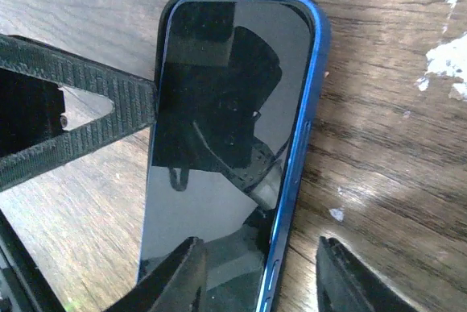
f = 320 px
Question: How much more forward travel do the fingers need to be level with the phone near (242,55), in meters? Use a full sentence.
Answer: In the gripper's forward direction, the gap from the tips to the phone near (242,55) measures 0.030 meters.

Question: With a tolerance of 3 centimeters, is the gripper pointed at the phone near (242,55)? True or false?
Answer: False

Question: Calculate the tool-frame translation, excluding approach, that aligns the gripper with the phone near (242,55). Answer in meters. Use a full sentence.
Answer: The sideways and vertical offset from the gripper's axis to the phone near (242,55) is 0.006 meters to the left and 0.055 meters up.

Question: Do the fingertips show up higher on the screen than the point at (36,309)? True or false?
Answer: True.

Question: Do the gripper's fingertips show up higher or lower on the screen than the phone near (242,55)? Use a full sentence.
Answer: In the image, the gripper's fingertips appear lower than the phone near (242,55).

